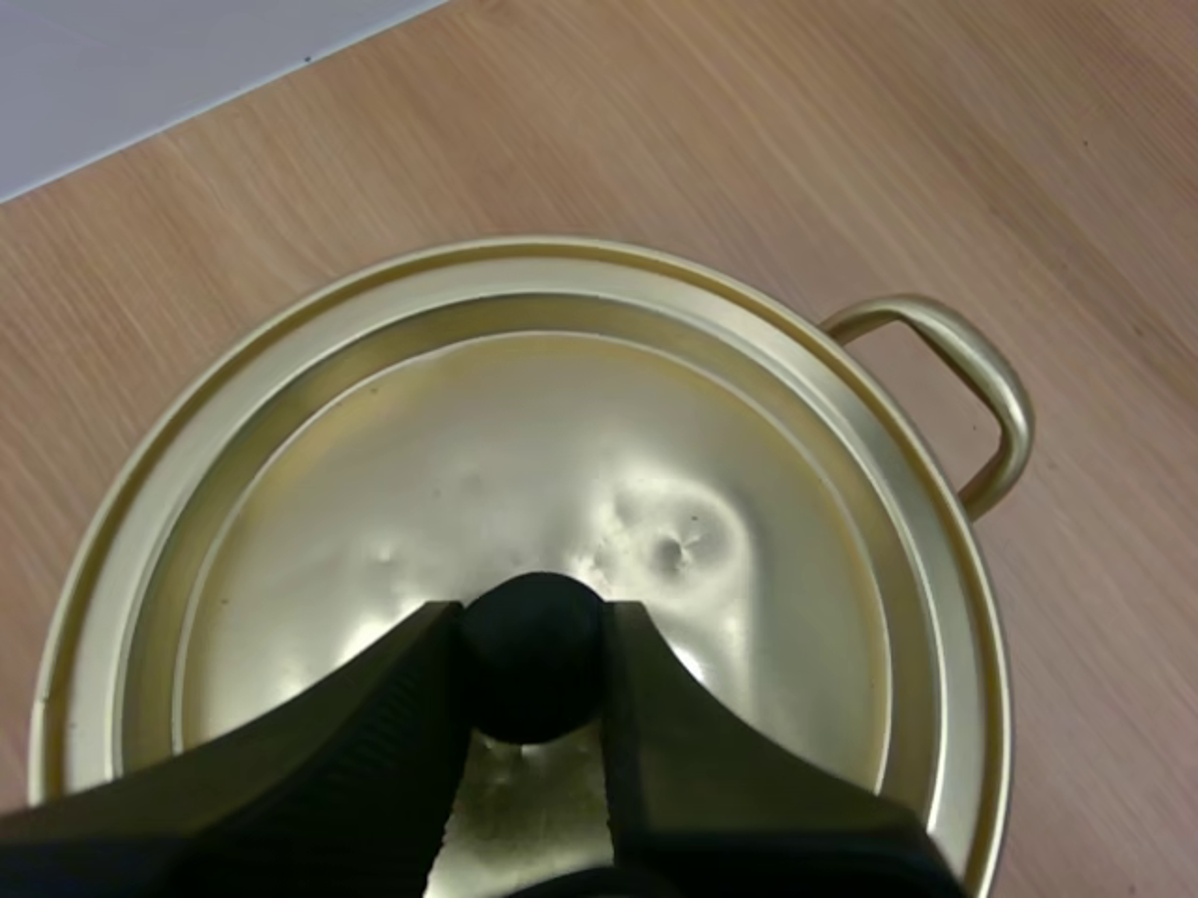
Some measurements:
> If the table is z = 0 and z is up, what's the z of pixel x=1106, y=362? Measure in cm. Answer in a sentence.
Its height is 0.0 centimetres.
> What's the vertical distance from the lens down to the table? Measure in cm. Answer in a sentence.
It's 22.4 centimetres up.
